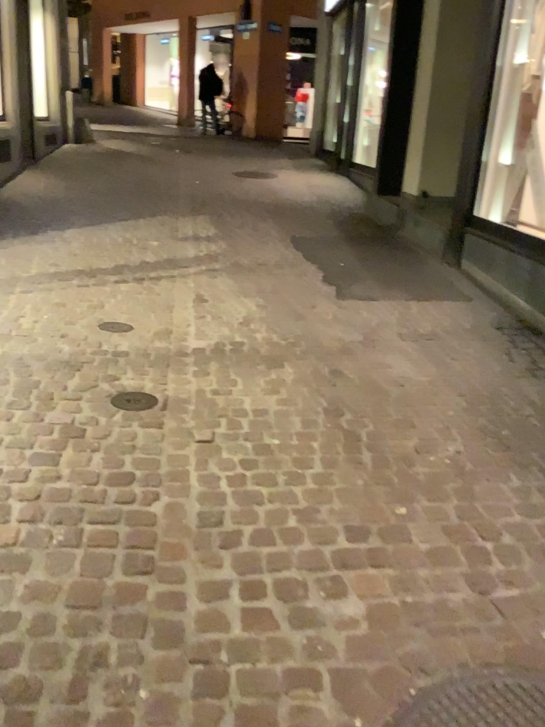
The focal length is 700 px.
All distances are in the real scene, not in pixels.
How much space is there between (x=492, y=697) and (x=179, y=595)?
83 cm

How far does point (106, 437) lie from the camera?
2669 mm

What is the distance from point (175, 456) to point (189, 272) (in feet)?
8.43

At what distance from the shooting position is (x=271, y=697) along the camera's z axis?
5.25 ft

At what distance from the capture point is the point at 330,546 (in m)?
2.13

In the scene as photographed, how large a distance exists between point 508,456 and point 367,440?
1.78 ft

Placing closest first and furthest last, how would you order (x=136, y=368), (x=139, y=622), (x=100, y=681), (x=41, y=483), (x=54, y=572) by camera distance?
1. (x=100, y=681)
2. (x=139, y=622)
3. (x=54, y=572)
4. (x=41, y=483)
5. (x=136, y=368)

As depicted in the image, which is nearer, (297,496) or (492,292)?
(297,496)

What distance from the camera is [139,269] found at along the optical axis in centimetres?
495

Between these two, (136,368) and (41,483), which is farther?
(136,368)

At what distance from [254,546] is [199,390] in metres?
1.14

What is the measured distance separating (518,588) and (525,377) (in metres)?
1.64

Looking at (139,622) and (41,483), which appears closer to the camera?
(139,622)

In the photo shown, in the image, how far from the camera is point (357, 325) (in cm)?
407

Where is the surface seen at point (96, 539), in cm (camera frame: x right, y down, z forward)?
(-53, 53, 209)

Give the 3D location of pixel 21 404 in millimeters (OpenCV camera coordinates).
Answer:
(-1026, 166, 2837)

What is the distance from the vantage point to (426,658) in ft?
5.69

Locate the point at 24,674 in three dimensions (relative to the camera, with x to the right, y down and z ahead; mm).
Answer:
(-574, 720, 1602)

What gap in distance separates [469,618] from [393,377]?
1.62m

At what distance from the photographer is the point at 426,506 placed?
2350 mm

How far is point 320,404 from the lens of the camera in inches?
121

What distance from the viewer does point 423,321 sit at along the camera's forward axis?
4166 mm

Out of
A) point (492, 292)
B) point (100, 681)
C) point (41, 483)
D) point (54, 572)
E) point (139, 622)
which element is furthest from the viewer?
point (492, 292)
